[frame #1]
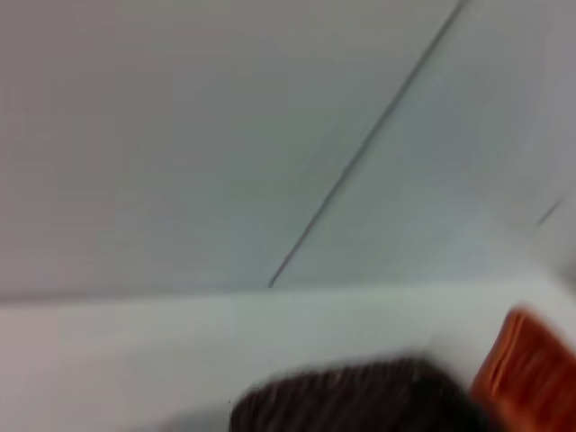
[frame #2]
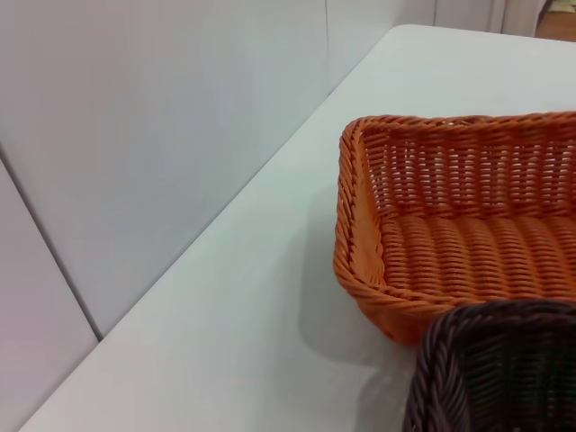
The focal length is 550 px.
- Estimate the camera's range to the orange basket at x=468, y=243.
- 499 millimeters
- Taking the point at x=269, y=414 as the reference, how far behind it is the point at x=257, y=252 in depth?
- 128 millimeters
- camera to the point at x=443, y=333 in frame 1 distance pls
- 665 millimeters
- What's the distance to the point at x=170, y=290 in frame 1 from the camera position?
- 473 millimeters
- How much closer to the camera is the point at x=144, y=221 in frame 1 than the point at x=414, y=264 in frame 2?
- 89 millimeters
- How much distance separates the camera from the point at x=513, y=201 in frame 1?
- 683 millimeters
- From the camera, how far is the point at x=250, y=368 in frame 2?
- 424 millimeters
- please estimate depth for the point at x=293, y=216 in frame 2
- 556 millimeters
